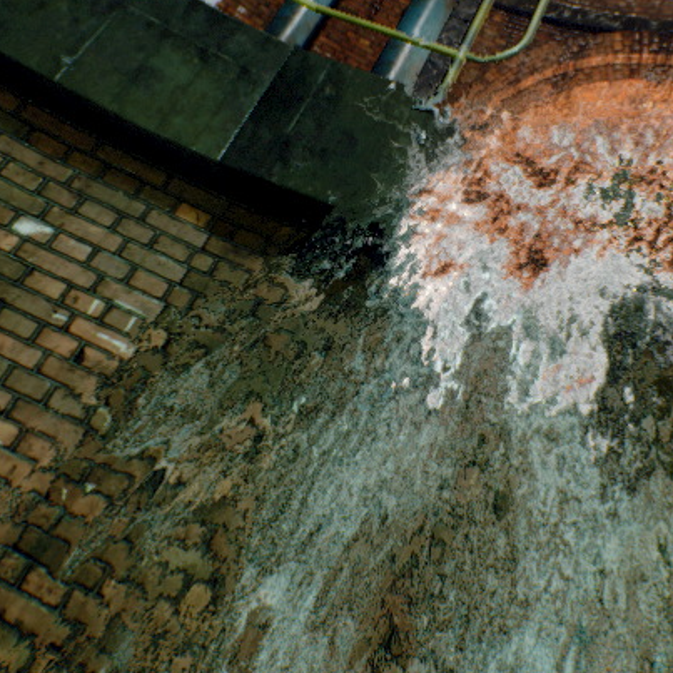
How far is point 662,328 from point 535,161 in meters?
7.25

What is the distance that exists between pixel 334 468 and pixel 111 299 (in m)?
1.18

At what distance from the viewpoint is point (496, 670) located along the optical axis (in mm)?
1766

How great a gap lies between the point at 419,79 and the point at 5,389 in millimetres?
5543

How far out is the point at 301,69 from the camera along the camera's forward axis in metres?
2.29

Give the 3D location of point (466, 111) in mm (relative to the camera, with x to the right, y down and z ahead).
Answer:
(1577, -2731, 6008)

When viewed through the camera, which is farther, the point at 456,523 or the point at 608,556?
the point at 456,523

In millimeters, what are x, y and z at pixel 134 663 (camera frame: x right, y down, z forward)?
(-654, 1066, 2061)

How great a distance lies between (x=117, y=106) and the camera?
7.21ft

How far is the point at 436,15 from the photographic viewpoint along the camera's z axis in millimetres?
5867

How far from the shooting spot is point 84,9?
7.30 feet

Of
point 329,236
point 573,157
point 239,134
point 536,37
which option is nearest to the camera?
point 239,134

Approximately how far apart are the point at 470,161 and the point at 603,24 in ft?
19.9

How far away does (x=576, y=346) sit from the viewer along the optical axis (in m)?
2.01

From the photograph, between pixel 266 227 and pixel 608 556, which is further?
pixel 266 227

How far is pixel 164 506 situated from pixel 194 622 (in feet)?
1.30

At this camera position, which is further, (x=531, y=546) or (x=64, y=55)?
(x=64, y=55)

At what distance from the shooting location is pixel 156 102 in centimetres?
223

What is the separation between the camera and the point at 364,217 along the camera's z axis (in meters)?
2.06

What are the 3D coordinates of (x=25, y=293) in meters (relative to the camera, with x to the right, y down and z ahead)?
(-1.26, -0.20, 2.36)

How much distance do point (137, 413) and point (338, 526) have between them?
91 cm

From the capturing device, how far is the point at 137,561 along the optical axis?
84.3 inches

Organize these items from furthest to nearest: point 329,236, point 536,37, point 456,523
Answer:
point 536,37, point 329,236, point 456,523
